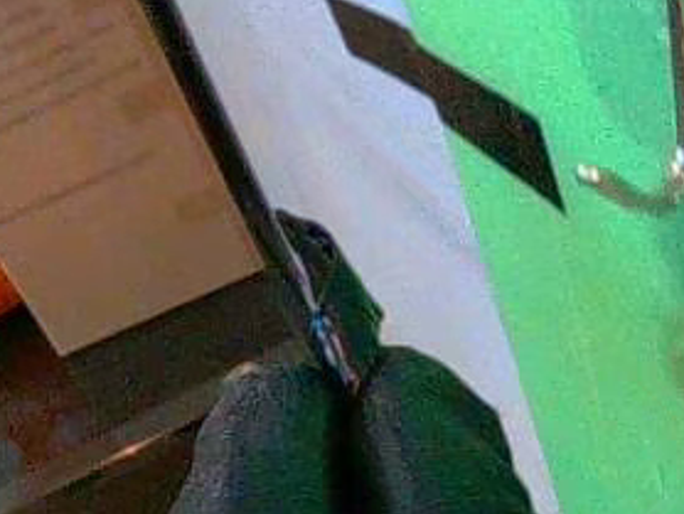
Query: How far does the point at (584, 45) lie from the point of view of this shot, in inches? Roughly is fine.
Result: 5 inches
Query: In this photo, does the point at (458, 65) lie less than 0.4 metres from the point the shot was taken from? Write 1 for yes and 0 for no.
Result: 1
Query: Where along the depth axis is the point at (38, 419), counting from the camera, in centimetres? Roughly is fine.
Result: 62 centimetres
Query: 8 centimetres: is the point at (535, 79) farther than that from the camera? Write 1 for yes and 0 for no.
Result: 1
